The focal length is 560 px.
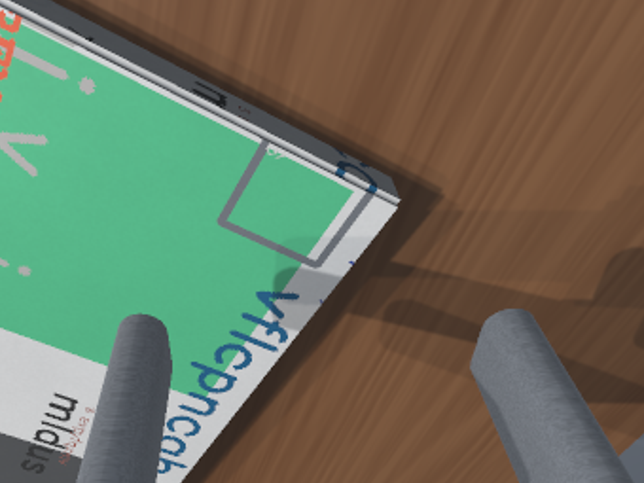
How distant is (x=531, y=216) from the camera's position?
112mm

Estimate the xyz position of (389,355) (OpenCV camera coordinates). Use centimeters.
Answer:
(1.5, 2.6, 12.9)

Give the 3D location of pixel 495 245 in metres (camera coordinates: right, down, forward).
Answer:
(0.033, 0.001, 0.115)

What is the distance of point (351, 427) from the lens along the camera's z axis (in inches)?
5.57

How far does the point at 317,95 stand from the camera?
9.5 cm

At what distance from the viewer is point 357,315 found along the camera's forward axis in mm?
121

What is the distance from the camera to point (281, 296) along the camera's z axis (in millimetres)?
105

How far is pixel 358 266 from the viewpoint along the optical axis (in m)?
0.114

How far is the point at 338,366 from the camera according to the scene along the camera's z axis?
129 millimetres

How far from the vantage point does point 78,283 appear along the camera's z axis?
0.099 meters

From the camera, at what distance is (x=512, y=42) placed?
94 mm
